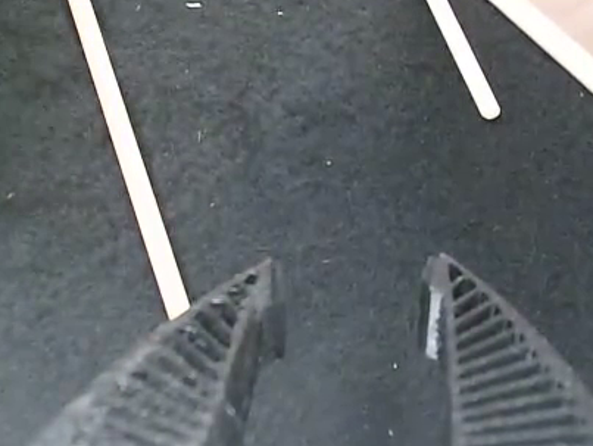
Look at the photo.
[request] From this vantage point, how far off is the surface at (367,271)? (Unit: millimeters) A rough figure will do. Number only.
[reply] 181
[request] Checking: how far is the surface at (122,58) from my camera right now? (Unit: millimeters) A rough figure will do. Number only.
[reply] 188
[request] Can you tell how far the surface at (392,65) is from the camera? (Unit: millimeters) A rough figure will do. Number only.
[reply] 196
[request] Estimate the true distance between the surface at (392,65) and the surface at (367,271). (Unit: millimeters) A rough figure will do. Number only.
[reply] 63
